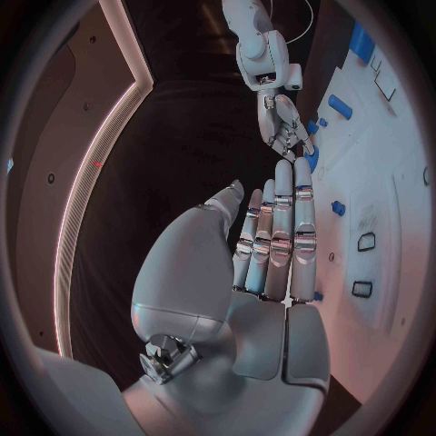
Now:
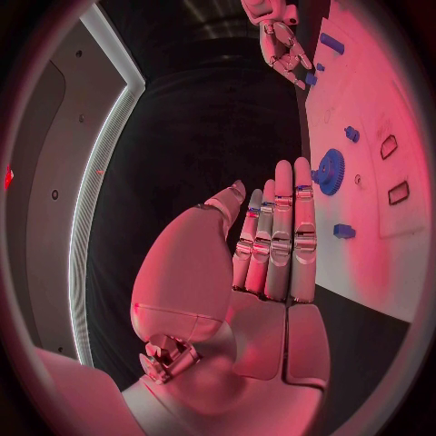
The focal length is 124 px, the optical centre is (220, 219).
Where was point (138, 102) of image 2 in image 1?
[144, 100]
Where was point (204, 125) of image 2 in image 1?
[205, 142]
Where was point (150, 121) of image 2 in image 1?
[153, 124]
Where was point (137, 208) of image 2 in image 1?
[130, 210]
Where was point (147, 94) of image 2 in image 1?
[154, 94]
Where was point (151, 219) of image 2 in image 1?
[142, 224]
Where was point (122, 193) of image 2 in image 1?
[117, 190]
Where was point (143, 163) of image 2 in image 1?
[142, 165]
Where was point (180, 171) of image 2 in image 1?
[176, 183]
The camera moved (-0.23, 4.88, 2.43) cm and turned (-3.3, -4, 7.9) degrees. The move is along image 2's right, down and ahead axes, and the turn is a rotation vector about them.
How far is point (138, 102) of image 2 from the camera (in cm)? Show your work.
Match in image 1: (144, 100)
Lens distortion: too large to triangulate
Estimated depth ≈ 96.1 cm
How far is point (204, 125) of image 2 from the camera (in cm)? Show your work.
Match in image 1: (205, 142)
Lens distortion: too large to triangulate
Estimated depth ≈ 73.9 cm
